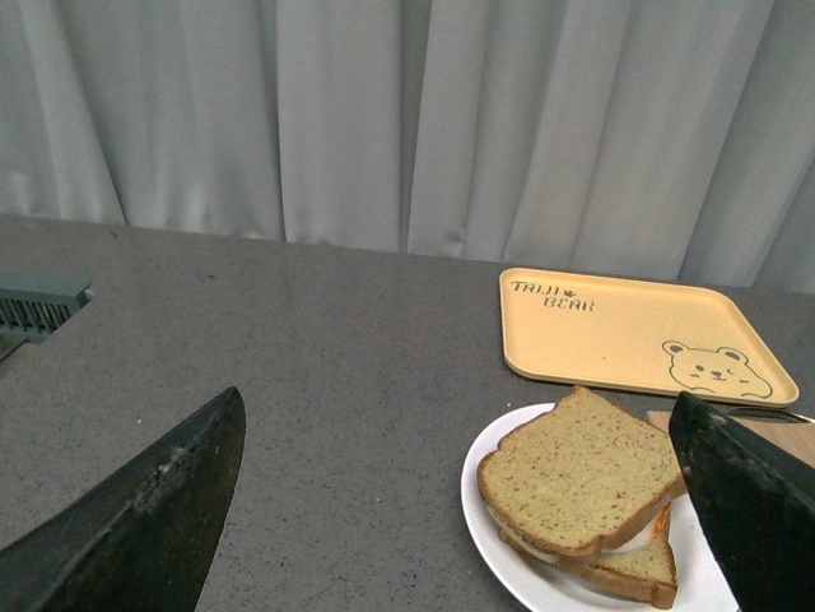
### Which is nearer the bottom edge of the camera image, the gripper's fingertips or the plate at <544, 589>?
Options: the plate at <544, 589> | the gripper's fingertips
the plate at <544, 589>

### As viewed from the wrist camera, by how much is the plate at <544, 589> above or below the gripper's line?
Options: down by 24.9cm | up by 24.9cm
down by 24.9cm

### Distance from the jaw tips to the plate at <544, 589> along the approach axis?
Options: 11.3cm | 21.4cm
11.3cm

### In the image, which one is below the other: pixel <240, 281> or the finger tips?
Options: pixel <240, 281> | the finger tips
the finger tips

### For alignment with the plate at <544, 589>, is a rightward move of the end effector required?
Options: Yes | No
Yes

